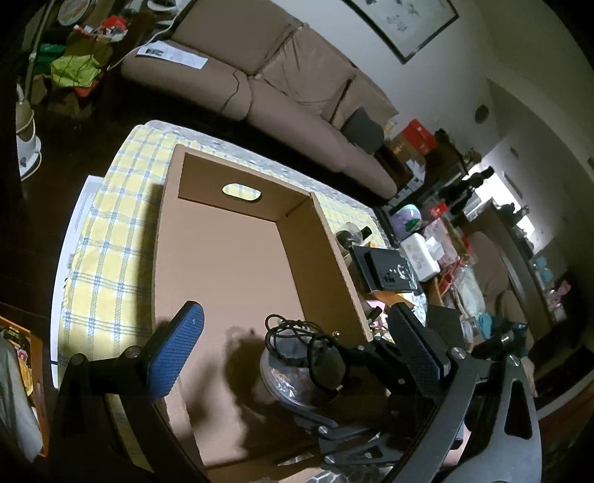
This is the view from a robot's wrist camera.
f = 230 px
the yellow checked tablecloth located at (108, 238) ↔ pixel (244, 258) distance: 191 millimetres
pixel (176, 291) range from camera: 228 millimetres
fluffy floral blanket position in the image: fluffy floral blanket not found
white box in view: yes
pixel (274, 292) vs pixel (444, 168) farther: pixel (444, 168)
farther from viewpoint pixel (225, 259) vs the brown sofa located at (278, 86): the brown sofa located at (278, 86)
